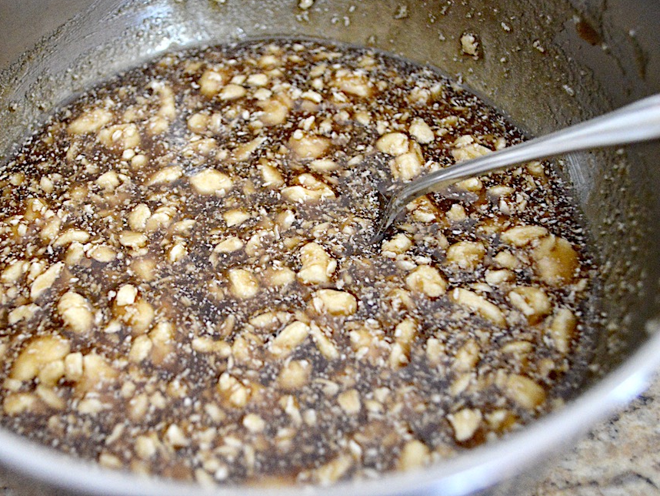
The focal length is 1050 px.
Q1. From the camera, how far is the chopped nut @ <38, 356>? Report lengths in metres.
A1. 0.26m, roughly.

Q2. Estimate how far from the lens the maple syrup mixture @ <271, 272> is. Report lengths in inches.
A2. About 11in from the camera.

